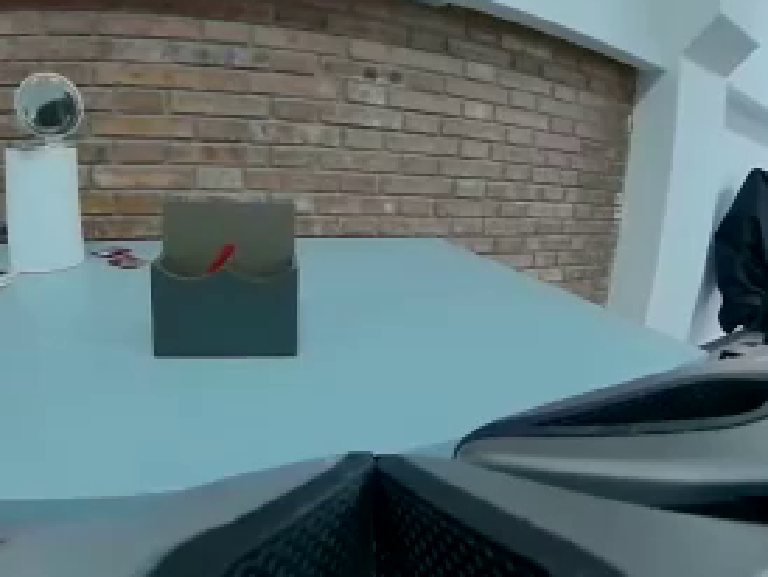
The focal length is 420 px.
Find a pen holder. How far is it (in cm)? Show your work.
Pixel: (231, 312)
Opposite edges: (152, 306), (295, 306)
Size in the image = 295 - 152 = 143 px
Real size ≈ 14.9 cm
Depth = focal length * real size / size in the image = 420 * 14.9 / 143 = 43.8 cm
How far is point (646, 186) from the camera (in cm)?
137.4
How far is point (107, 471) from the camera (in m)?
0.25
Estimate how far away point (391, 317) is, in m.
0.58
